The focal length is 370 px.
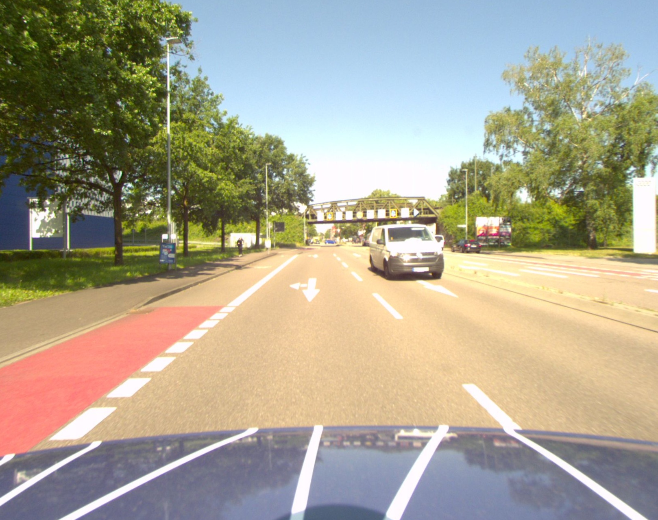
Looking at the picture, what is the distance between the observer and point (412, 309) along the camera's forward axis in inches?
326

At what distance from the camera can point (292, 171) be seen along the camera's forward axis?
46.1 metres

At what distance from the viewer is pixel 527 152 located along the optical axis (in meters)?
33.9

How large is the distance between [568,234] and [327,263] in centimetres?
3580

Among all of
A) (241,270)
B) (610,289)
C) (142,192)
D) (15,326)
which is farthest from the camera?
(142,192)

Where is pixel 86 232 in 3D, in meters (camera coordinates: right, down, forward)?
(-33.13, -3.79, 49.41)

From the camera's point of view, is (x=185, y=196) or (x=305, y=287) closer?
(x=305, y=287)

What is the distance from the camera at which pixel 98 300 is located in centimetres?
944

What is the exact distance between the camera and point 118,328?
7126 mm

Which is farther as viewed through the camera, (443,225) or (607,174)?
(443,225)

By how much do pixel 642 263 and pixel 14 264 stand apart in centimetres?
3433

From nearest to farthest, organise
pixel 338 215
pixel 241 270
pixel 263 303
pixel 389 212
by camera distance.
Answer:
1. pixel 263 303
2. pixel 241 270
3. pixel 389 212
4. pixel 338 215

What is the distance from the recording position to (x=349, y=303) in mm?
9126

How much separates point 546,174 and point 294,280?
24.9m

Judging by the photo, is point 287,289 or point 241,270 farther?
point 241,270

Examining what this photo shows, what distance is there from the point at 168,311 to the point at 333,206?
2536 inches

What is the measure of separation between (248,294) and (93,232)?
5074cm

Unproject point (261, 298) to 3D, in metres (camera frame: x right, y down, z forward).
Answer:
(-1.89, 1.04, 10.30)

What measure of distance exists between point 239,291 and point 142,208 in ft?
75.6

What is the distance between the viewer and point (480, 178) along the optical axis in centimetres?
6874

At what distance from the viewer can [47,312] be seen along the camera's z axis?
8051 mm

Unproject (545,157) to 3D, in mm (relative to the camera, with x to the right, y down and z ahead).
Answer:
(18741, -8968, 32264)

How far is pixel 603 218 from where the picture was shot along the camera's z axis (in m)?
30.4
